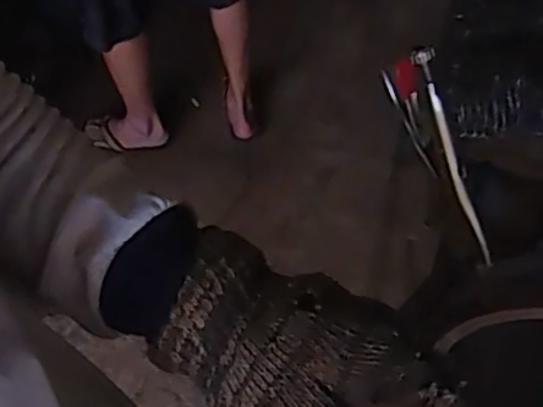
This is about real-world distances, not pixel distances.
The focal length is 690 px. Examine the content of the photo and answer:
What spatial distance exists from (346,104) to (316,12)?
1.481ft

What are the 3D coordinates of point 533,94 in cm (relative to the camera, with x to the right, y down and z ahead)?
(67.3, -27.9, 182.0)

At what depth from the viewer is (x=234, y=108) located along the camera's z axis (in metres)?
1.804

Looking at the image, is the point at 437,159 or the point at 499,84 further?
the point at 499,84

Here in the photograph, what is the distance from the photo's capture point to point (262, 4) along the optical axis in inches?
93.71

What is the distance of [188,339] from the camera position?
308 mm

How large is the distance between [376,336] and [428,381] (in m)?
0.028

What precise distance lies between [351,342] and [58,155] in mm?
179

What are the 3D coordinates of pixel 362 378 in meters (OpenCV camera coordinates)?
(0.039, 0.075, 0.297)

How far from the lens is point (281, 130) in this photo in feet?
6.354

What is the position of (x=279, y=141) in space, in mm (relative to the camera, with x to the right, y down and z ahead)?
(21, -172, 1914)

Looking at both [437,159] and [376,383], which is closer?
[376,383]

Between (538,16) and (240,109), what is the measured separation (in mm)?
981

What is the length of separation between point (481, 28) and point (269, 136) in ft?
2.180

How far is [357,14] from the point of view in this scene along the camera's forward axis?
91.63 inches

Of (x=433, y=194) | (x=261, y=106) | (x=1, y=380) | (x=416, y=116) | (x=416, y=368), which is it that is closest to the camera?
(x=1, y=380)

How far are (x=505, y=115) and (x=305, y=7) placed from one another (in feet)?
2.831

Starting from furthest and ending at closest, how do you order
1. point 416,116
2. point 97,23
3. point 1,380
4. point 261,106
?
1. point 261,106
2. point 97,23
3. point 416,116
4. point 1,380

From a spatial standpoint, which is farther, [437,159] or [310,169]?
[310,169]

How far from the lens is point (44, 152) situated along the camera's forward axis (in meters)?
0.354

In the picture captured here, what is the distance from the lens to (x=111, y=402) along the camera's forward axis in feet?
1.061

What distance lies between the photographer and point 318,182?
1840 millimetres

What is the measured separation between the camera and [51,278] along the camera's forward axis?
34.8 cm
